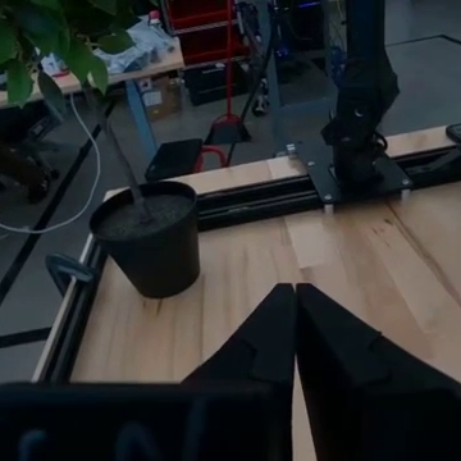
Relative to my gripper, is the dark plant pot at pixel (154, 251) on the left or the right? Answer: I'm going with left.
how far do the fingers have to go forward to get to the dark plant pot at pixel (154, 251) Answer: Something like 0.302m.
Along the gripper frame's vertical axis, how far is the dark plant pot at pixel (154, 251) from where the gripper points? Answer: Go 0.108m down.
